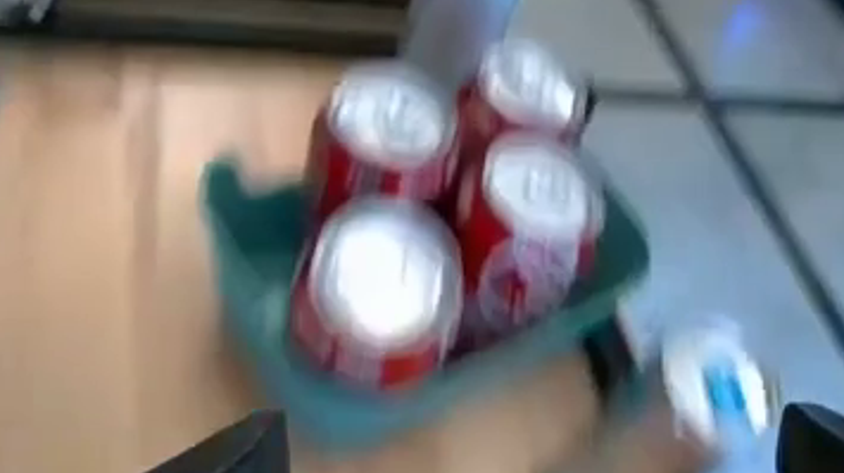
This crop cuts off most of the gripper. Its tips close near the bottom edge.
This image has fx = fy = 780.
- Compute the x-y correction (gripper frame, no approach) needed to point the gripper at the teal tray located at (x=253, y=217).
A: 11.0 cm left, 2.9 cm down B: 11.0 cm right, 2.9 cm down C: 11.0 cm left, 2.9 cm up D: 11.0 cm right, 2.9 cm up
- A: 11.0 cm left, 2.9 cm down
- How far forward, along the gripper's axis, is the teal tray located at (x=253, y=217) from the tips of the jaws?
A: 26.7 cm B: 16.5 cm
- A: 26.7 cm
